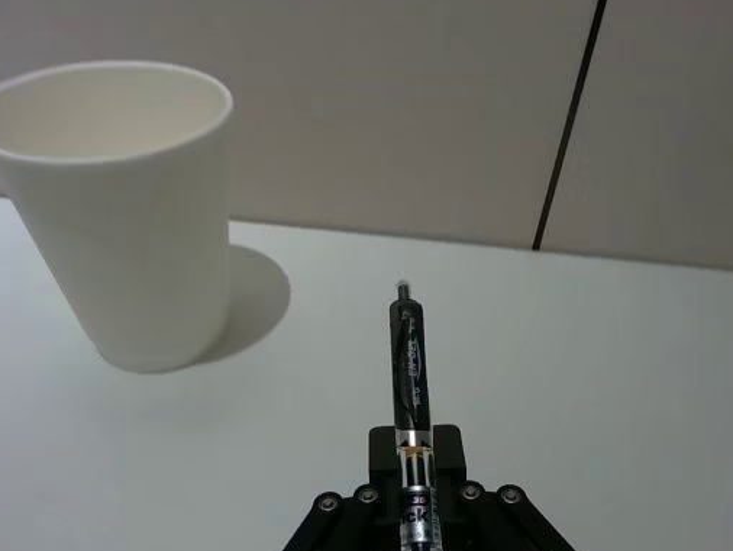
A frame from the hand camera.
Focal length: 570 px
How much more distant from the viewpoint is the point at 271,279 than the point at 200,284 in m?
Roughly 0.067 metres.
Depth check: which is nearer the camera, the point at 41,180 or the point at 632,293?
The point at 41,180.
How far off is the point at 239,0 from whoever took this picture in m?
Roughly 0.272 metres.
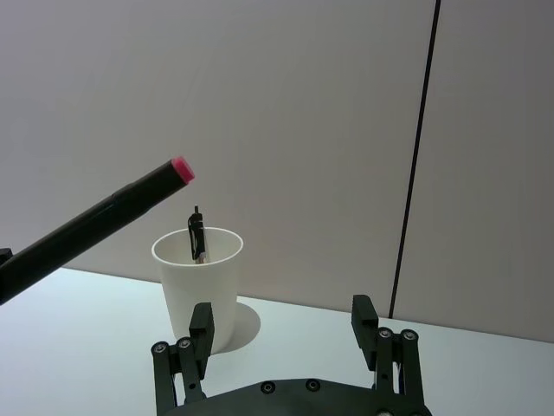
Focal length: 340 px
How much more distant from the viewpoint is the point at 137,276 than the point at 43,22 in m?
Roughly 0.101 metres.
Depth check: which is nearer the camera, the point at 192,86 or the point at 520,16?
The point at 520,16.
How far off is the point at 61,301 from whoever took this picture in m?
Roughly 0.438 metres.
